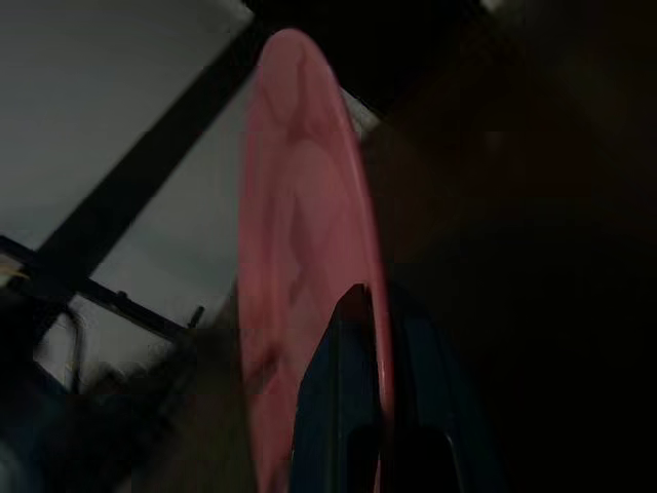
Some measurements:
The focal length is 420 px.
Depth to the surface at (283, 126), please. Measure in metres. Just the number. 0.171
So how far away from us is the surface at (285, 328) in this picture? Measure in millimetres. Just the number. 203
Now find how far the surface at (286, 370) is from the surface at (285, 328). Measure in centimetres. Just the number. 2.0
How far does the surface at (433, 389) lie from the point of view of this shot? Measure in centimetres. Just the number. 7.1
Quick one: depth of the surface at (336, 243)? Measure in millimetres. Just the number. 146
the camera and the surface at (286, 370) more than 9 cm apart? yes
